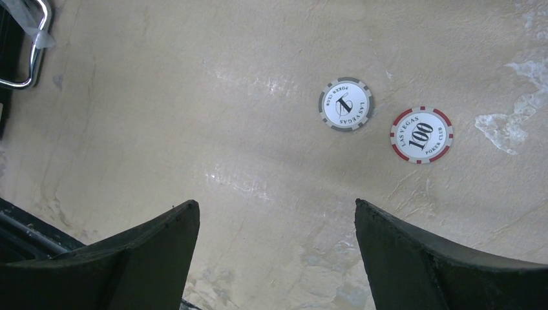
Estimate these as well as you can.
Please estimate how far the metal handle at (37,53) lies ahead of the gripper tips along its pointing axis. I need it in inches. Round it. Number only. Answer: 8
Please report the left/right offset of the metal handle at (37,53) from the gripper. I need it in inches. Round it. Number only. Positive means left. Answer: 10
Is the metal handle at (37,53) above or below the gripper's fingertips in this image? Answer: above
